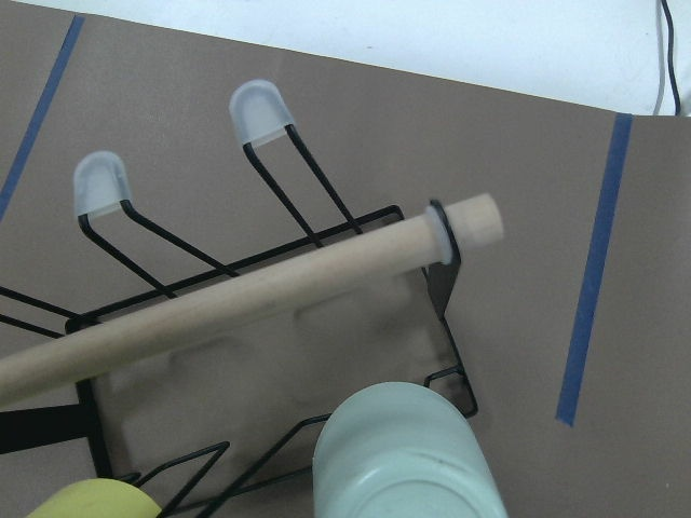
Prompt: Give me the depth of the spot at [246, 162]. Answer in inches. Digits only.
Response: 14

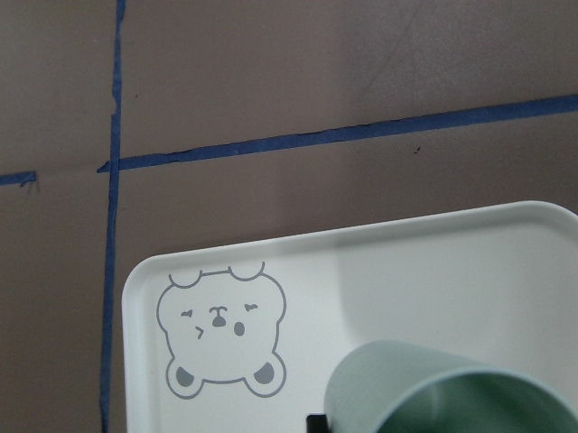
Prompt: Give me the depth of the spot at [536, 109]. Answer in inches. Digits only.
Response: 10

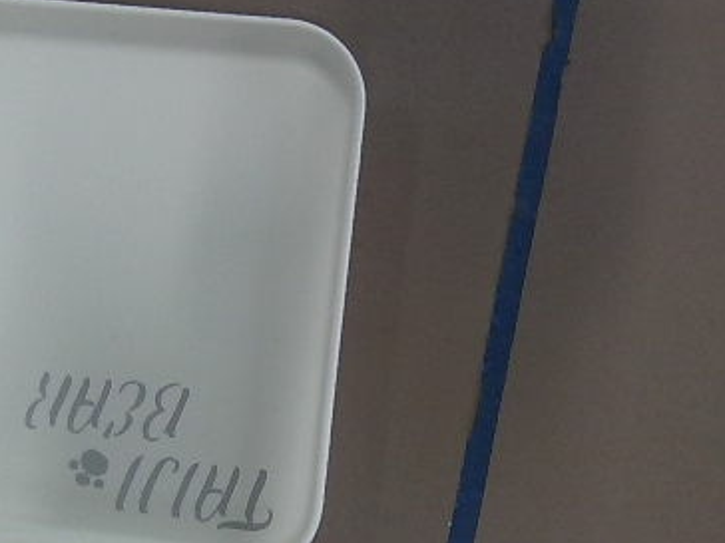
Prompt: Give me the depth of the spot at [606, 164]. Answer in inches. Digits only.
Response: 15

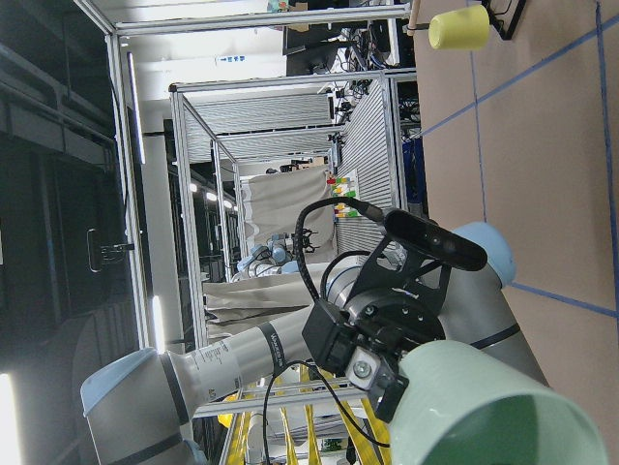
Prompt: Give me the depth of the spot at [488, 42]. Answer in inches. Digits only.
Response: 36

